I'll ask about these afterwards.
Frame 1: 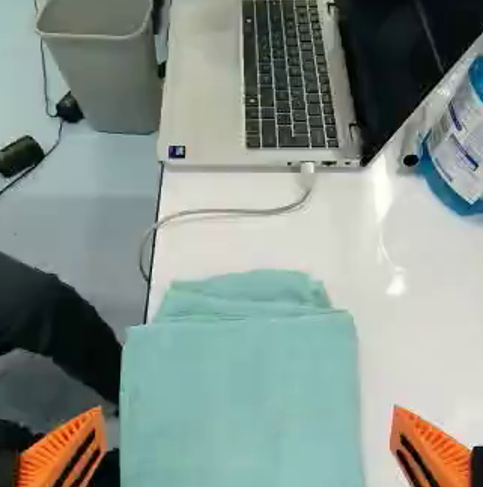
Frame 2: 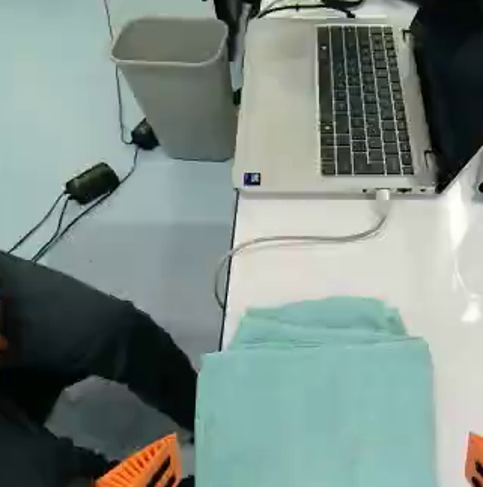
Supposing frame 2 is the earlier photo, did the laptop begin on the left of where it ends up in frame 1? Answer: no
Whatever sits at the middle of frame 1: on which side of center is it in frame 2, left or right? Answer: right
